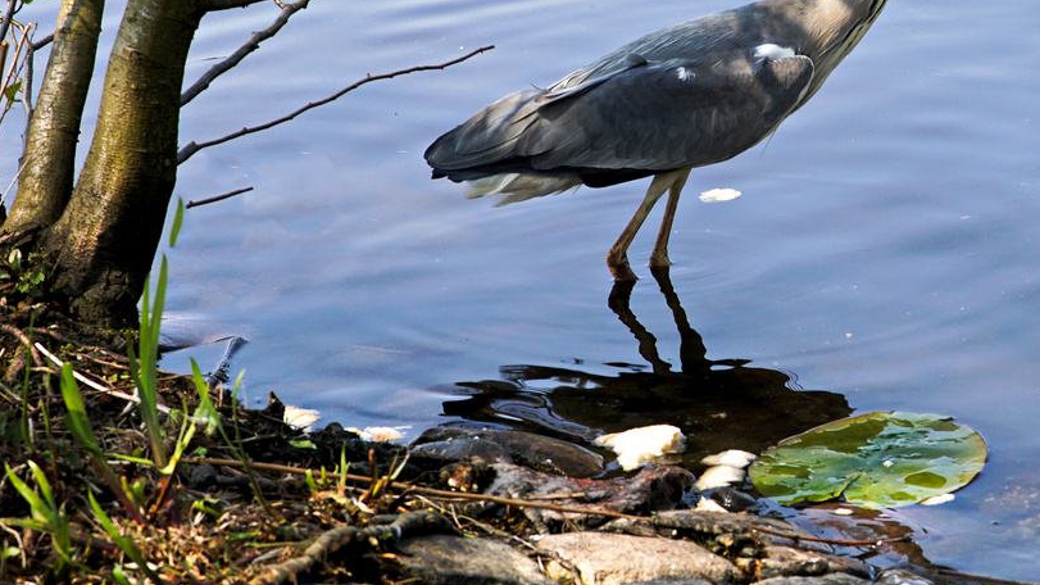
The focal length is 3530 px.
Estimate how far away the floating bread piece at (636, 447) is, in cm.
958.6
